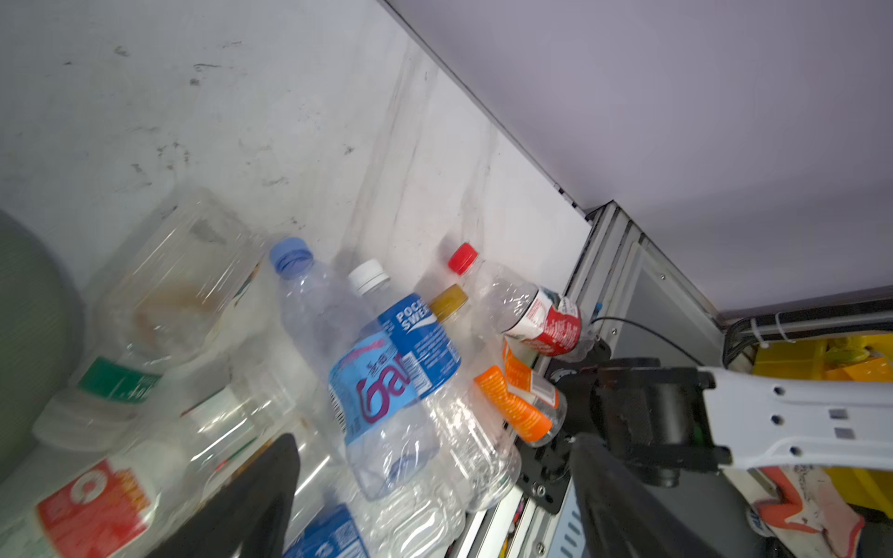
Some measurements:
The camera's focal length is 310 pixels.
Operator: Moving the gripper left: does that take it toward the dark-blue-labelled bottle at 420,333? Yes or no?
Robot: Yes
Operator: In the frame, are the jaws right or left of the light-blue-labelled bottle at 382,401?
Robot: Right
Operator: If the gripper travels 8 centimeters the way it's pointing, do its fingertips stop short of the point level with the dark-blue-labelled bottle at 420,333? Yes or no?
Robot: Yes
